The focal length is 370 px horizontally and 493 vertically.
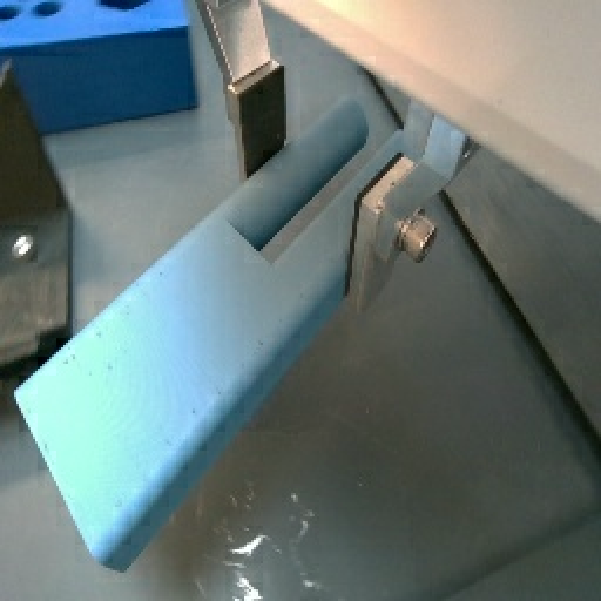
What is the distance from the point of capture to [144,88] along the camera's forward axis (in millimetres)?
276

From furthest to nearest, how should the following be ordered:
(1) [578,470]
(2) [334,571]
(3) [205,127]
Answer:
(3) [205,127]
(1) [578,470]
(2) [334,571]

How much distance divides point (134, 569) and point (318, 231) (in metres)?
0.130

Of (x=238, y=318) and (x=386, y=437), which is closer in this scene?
(x=238, y=318)

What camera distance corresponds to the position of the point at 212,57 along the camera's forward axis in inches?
13.21

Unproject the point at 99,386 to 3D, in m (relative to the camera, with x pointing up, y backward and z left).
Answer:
(-0.019, -0.109, 0.058)

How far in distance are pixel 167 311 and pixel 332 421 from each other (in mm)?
100

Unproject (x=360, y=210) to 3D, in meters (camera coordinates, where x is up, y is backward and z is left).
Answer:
(0.021, -0.114, -0.021)

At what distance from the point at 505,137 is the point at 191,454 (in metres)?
0.095

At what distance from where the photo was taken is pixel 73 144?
27.1 cm

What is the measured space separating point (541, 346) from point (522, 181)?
0.076 m

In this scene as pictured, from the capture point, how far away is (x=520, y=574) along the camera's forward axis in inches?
5.87

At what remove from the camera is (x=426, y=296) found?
8.89 inches

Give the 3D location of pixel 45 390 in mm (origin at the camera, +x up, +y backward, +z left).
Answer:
(-20, -108, 74)

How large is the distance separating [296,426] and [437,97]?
0.142 meters

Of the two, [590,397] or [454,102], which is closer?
[454,102]

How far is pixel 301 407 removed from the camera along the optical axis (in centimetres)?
18.9

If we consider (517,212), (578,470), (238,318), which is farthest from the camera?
(517,212)

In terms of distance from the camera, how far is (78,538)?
0.515 feet

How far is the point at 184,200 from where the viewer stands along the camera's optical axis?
251mm

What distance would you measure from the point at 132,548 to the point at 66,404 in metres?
0.036

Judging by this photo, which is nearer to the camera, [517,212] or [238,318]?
[238,318]

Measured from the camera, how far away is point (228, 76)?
13.9 cm
